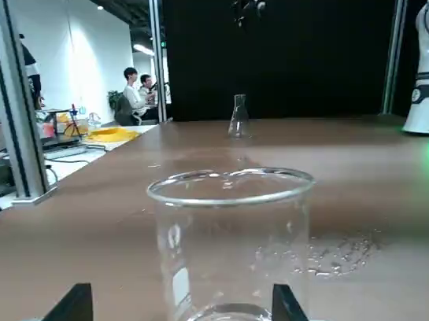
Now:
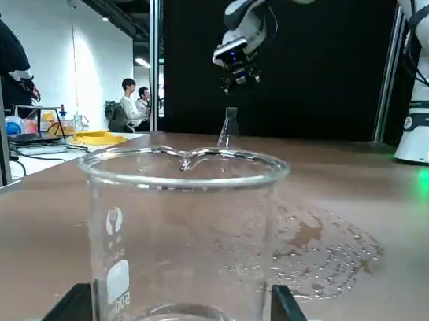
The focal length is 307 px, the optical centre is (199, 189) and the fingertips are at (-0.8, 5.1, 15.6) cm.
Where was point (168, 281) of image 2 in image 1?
[222, 284]
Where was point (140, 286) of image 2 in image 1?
[199, 290]
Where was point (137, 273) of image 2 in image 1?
[196, 279]
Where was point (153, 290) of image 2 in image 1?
[210, 293]
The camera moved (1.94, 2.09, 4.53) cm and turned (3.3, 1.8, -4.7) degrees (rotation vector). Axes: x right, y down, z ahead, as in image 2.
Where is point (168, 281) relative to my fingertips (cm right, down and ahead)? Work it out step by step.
Match in image 1: (222, 284)
Lens distortion: small
Corrected for the turn = (222, 284) rotated by (-3.3, -1.8, 4.7) degrees = (204, 305)
Shift in x = 204 - 168 = 36 px
Pixels from centre = 204 - 199 = 5 px
Depth = (focal length · move right - pixels from centre · move ahead) / shift = (307 · 1.94 - 5 · 4.53) / 36 = (595.58 - 22.65) / 36 = 572.93 / 36 = 15.9 cm
Right of the camera = (x - centre x) · depth / focal length = (168 - 199) · 15.9 / 307 = -1.6 cm
Down from the camera = (y - centre y) · depth / focal length = (281 - 189) · 15.9 / 307 = 4.8 cm
From the fingertips = (right, down, depth) - fingertips = (-1.6, 4.8, 15.9) - (-0.8, 5.1, 15.6) = (-0.8, -0.3, 0.3) cm
Between the fingers? yes
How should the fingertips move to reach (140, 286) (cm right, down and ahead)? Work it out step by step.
Match in image 1: (199, 290)
Lens distortion: small
Corrected for the turn = (199, 290) rotated by (-3.3, -1.8, 4.7) degrees = (180, 309)
Shift in x = 180 - 140 = 40 px
Pixels from centre = 180 - 199 = -19 px
Depth = (focal length · move right - pixels from centre · move ahead) / shift = (307 · 1.94 - (-19) · 4.53) / 40 = (595.58 - (-86.07)) / 40 = 681.65 / 40 = 17.0 cm
Right of the camera = (x - centre x) · depth / focal length = (140 - 199) · 17.0 / 307 = -3.3 cm
Down from the camera = (y - centre y) · depth / focal length = (286 - 189) · 17.0 / 307 = 5.4 cm
From the fingertips = (right, down, depth) - fingertips = (-3.3, 5.4, 17.0) - (-0.8, 5.1, 15.6) = (-2.5, 0.3, 1.4) cm
Between the fingers? maybe
